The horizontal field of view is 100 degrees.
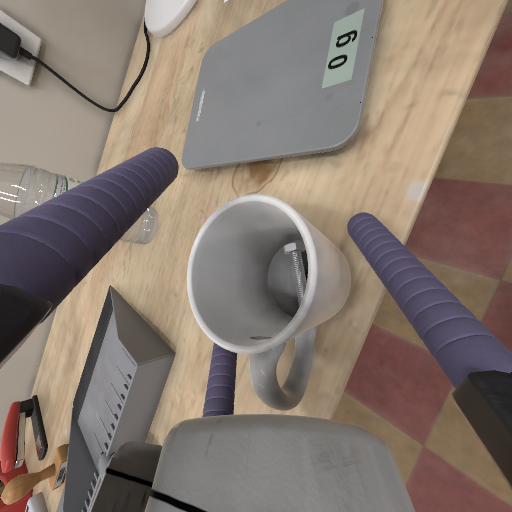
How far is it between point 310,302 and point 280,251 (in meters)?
0.112

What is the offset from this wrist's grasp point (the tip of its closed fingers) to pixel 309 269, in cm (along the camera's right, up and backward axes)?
(2.4, -1.6, 5.4)

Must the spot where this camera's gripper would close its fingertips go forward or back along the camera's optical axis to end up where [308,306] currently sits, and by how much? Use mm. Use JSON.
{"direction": "back", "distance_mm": 55}

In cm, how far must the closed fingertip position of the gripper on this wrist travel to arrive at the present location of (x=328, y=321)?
9.2

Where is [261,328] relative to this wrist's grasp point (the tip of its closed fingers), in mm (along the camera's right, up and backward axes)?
(5, -57, 5)

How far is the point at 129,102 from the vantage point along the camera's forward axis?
1.465 feet

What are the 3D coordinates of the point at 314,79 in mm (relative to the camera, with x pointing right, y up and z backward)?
(52, 156, -187)

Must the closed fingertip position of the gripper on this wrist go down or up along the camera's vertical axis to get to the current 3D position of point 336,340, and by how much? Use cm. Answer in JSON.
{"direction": "down", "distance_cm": 7.6}

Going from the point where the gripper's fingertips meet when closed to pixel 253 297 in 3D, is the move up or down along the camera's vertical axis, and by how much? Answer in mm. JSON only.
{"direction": "down", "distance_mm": 44}

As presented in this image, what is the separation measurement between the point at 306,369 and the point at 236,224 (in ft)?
0.341

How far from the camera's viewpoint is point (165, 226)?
313 millimetres

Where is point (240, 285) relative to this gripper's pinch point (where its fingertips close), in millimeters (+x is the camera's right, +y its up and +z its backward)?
(-10, -33, -23)

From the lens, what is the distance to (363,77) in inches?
6.43

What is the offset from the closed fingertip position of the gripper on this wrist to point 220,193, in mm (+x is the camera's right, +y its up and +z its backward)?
(-42, 66, -118)

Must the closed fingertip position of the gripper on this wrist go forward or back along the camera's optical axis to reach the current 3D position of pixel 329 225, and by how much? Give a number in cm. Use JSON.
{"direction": "forward", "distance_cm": 4.0}

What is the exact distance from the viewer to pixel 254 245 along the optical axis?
0.547 ft

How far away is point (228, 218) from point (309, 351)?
0.349ft

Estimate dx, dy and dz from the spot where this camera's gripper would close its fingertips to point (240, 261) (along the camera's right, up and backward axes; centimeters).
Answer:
(-1.0, -1.5, -2.3)

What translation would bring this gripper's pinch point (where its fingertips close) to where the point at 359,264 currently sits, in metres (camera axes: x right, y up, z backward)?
(0.082, -0.017, -0.023)

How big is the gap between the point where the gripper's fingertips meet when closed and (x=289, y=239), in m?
0.053
